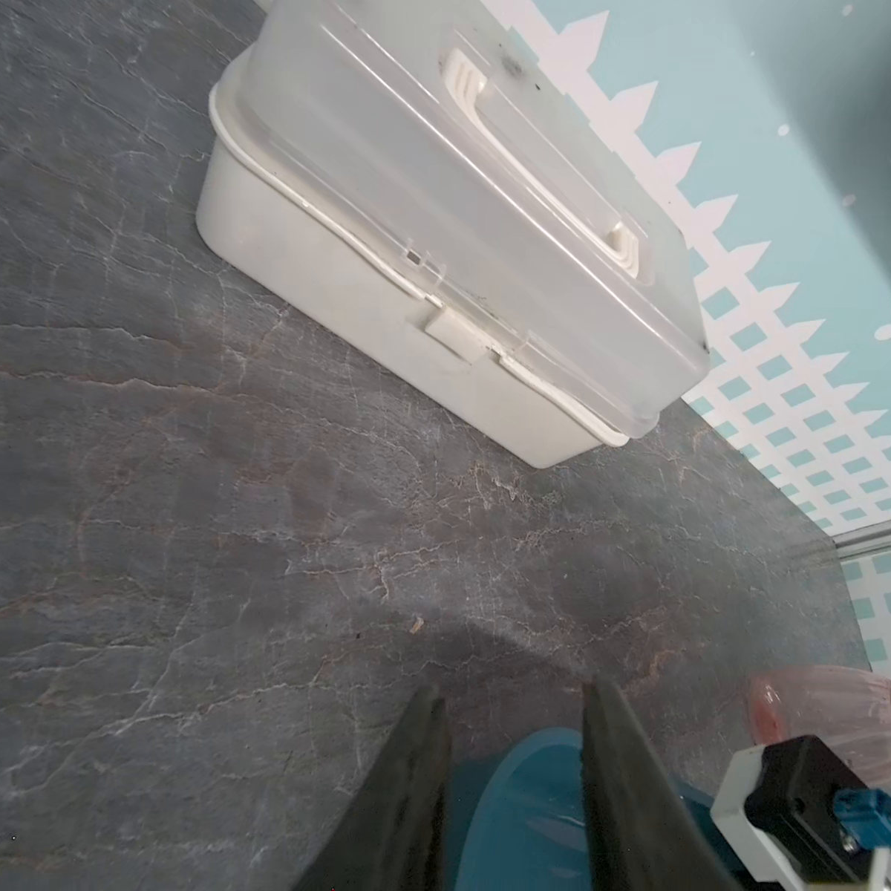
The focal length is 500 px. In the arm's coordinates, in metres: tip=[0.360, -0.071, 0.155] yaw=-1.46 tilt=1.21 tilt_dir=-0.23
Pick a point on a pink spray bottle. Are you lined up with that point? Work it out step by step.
Pink spray bottle: pixel (875, 722)
Spot straight below the gripper: (252, 759)
Error right in the picture ~ 0.407 m
Error up in the picture ~ 0.034 m
Picture right, in the arm's axes = (cos(yaw), sin(yaw)) = (cos(-1.46), sin(-1.46)) = (0.111, -0.994)
Picture up, in the arm's axes = (-sin(yaw), cos(yaw)) = (0.994, 0.111)
Move = error right * picture right + error up * picture up = 0.407 * (0.111, -0.994) + 0.034 * (0.994, 0.111) = (0.079, -0.401) m
New position = tip + move = (0.360, -0.071) + (0.079, -0.401) = (0.439, -0.472) m
Length of the move = sqrt(0.079**2 + (-0.401)**2) = 0.409 m
Lined up (within 0.02 m)? 0.409 >= 0.02, so no
